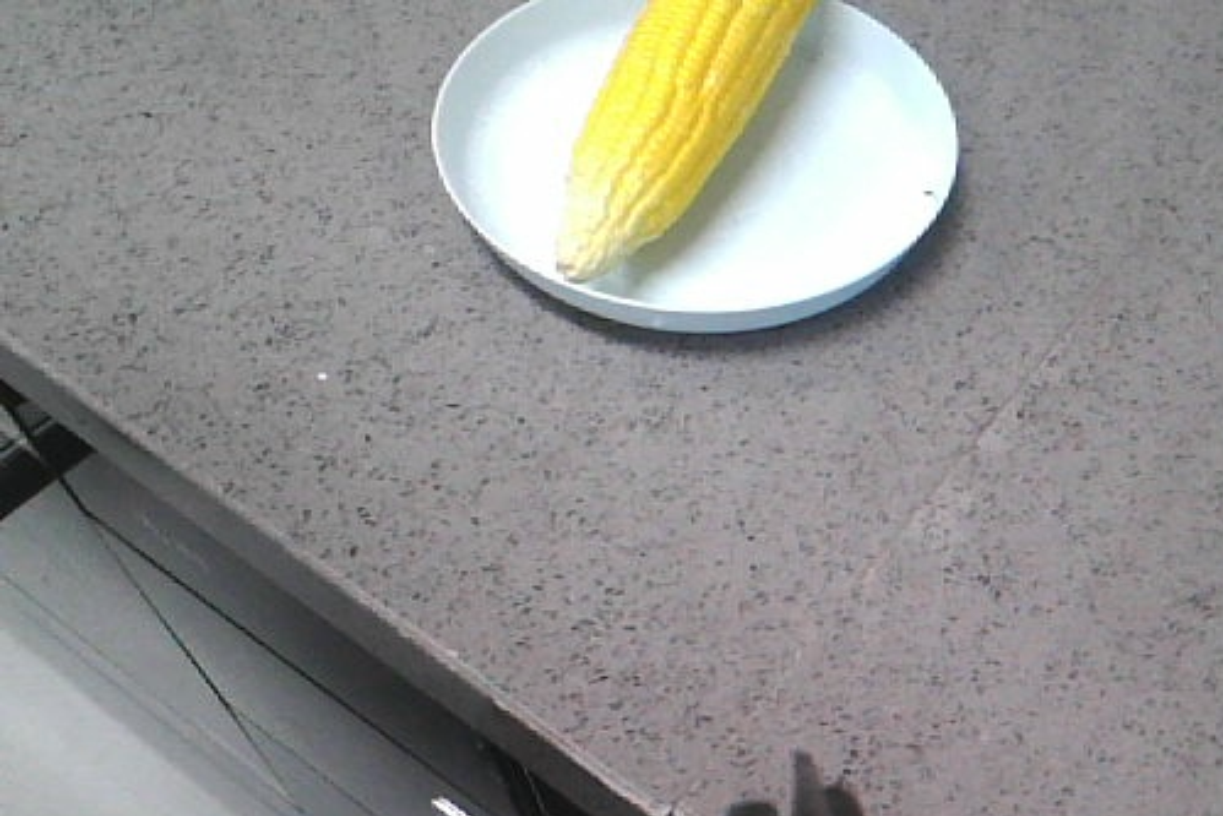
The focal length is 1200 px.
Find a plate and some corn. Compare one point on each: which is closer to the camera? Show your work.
Plate: at (834, 207), depth ≈ 43.4 cm
Corn: at (667, 118), depth ≈ 38.9 cm
Compare the depths: 38.9 < 43.4
Closer: corn
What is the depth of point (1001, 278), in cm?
42.6
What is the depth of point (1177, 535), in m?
0.370
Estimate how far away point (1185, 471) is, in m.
0.384
